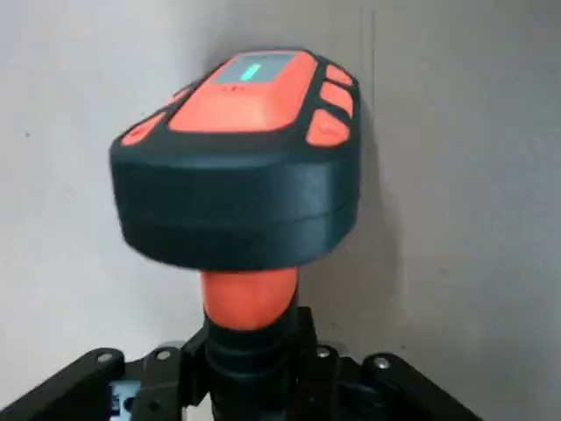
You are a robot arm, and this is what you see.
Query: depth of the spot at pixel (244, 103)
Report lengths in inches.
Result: 3.6 in
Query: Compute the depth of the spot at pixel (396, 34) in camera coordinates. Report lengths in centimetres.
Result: 14.2 cm
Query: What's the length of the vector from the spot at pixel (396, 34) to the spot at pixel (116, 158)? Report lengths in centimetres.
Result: 12.4 cm
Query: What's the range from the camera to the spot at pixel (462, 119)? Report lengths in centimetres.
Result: 15.2 cm
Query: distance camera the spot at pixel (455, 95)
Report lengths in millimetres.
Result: 148 mm
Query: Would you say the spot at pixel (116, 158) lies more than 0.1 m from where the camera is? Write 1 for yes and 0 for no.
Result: 0
